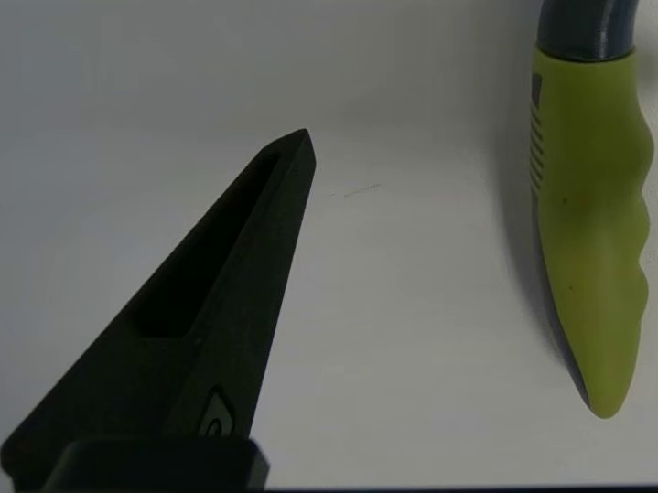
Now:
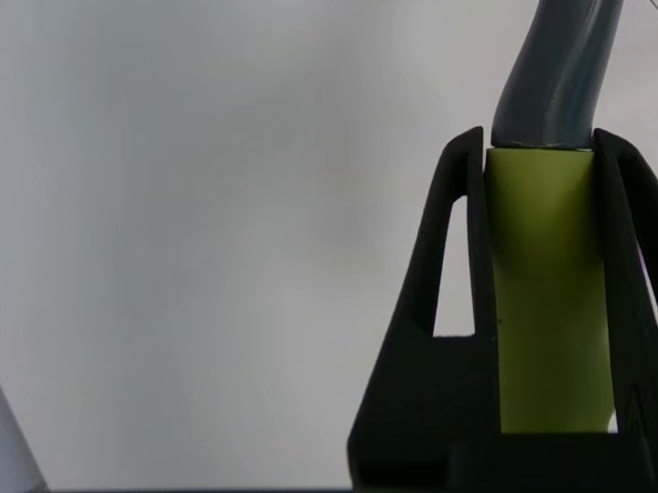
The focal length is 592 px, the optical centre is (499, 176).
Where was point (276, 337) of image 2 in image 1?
[31, 310]
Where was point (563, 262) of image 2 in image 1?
moved
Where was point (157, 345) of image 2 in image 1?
out of view
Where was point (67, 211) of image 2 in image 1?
out of view
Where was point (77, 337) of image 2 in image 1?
out of view
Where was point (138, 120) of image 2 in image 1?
out of view
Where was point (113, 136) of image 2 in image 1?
out of view
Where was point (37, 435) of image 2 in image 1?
out of view
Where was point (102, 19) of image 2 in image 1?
out of view
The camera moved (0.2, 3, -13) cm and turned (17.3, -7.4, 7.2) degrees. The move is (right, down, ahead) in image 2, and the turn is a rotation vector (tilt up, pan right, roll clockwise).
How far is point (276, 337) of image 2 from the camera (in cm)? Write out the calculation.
Same point in image 1: (31, 310)
Lens distortion: too large to triangulate
Estimated depth ~ 30.7 cm
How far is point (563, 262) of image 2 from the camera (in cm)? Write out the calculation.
Same point in image 1: it moved, so can't triangulate
Estimated depth ~ 10.7 cm
